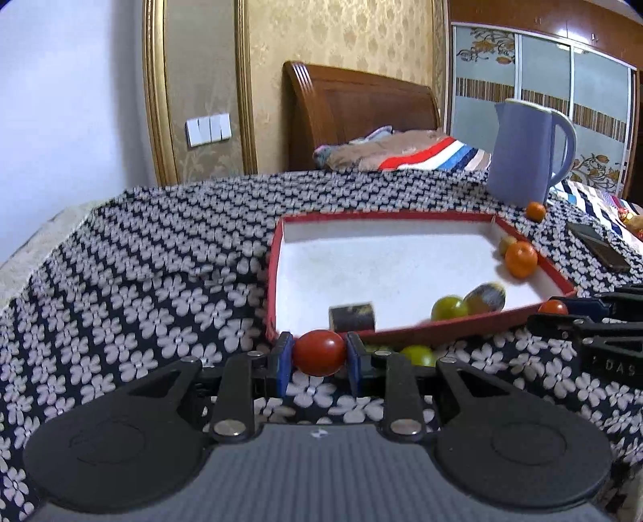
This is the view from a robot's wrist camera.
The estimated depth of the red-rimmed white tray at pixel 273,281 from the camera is 26.7cm.
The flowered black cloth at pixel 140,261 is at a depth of 35.8cm.
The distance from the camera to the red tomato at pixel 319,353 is 13.0cm.
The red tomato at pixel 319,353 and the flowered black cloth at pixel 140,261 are 33.5cm apart.
